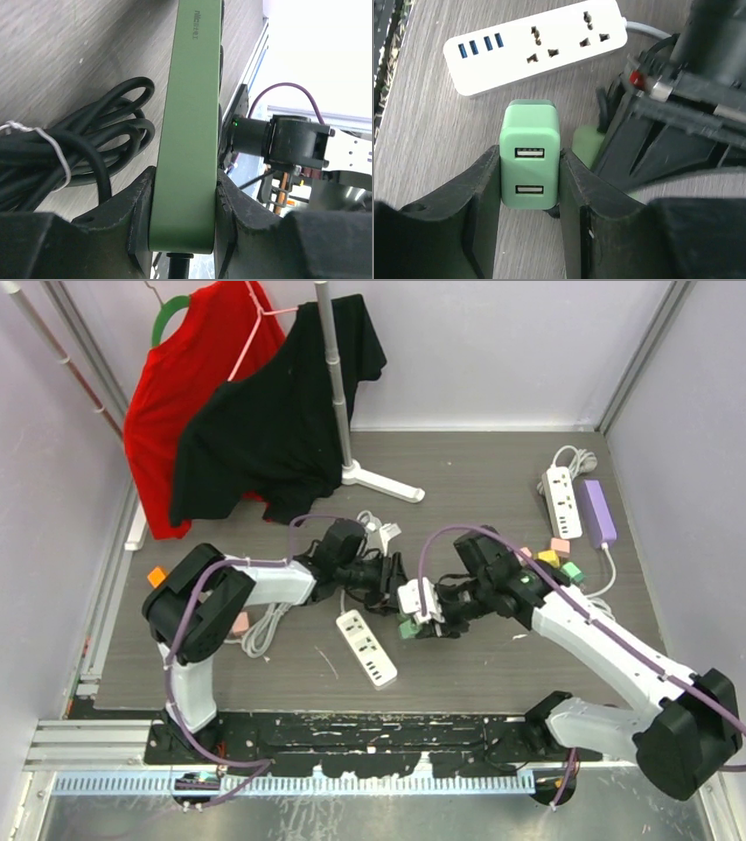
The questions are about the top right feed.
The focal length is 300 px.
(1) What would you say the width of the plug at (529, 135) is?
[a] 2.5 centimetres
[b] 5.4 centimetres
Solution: [a] 2.5 centimetres
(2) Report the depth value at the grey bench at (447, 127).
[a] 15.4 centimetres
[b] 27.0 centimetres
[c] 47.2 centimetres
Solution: [b] 27.0 centimetres
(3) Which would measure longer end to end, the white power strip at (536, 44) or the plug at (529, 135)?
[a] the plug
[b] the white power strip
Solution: [b] the white power strip
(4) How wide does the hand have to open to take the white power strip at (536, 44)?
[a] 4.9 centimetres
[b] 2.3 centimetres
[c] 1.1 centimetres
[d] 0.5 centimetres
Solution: [a] 4.9 centimetres
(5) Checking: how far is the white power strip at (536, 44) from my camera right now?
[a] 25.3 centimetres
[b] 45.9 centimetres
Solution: [a] 25.3 centimetres
